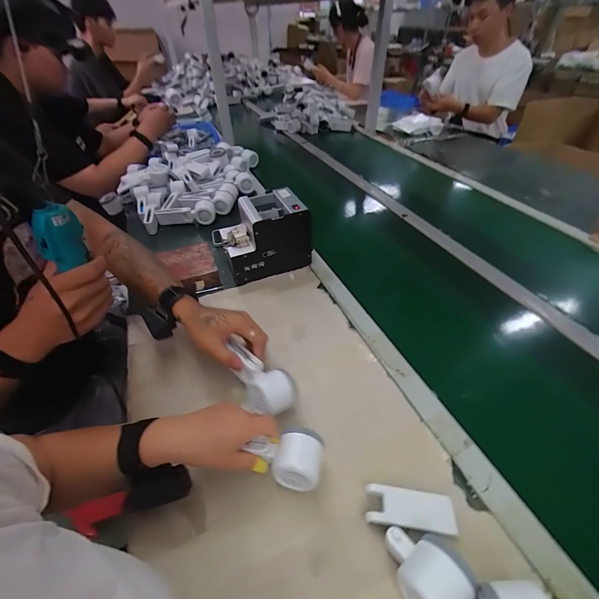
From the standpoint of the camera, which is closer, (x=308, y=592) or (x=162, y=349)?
(x=308, y=592)

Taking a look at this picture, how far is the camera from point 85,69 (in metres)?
1.353

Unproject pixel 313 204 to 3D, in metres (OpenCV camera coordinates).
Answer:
(0.070, -0.484, 1.569)

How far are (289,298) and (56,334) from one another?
38.5cm

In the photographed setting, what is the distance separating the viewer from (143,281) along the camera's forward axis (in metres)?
0.520

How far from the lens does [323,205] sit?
1571 mm

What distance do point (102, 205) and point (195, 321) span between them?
2.123 feet

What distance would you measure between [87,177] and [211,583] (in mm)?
1058

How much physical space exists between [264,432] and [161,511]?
0.155m

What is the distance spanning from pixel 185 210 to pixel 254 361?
0.541 metres

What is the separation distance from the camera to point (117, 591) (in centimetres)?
21.7

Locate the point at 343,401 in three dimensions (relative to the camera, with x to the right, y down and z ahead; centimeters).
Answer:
(6.7, 15.8, 47.6)

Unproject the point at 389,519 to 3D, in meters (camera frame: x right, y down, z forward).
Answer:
(0.103, 0.252, 0.353)

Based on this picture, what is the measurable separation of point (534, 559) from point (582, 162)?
1.847 metres

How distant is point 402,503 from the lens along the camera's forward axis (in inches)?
14.32

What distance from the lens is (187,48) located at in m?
1.575

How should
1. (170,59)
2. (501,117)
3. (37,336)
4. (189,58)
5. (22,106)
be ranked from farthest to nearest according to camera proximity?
1. (170,59)
2. (189,58)
3. (501,117)
4. (22,106)
5. (37,336)

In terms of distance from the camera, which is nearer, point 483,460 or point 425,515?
point 425,515

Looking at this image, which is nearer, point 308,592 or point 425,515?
point 308,592

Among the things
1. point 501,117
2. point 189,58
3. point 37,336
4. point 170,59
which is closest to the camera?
point 37,336

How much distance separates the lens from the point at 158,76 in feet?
5.688

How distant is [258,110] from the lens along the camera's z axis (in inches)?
67.55

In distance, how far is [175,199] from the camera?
34.25 inches
